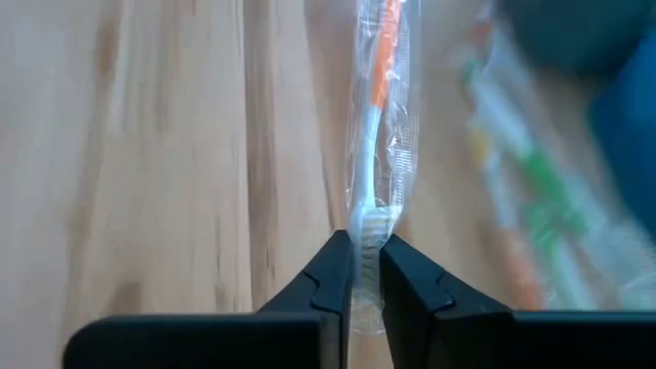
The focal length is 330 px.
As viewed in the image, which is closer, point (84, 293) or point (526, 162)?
point (84, 293)

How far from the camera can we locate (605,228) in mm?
173

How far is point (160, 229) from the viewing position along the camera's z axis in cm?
17.7

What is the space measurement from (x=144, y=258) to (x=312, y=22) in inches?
7.20

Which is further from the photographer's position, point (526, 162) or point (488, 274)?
point (526, 162)

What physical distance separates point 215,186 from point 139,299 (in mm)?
68

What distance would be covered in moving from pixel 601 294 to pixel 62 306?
26.6cm

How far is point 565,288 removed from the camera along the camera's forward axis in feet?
0.532

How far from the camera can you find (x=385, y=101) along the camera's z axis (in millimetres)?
108

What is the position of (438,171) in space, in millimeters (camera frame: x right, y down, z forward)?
(59, -7, 189)

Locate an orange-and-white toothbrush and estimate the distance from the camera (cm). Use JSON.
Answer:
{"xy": [379, 113], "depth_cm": 10.6}

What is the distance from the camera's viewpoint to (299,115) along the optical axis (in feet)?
0.666

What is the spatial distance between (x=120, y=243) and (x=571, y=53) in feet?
0.911

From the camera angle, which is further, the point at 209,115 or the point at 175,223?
the point at 209,115

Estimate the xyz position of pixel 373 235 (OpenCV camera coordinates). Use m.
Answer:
(0.011, 0.014, 0.091)

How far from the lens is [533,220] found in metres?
0.176

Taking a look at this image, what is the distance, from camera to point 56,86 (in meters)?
0.210

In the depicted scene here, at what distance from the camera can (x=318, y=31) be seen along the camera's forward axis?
227 millimetres
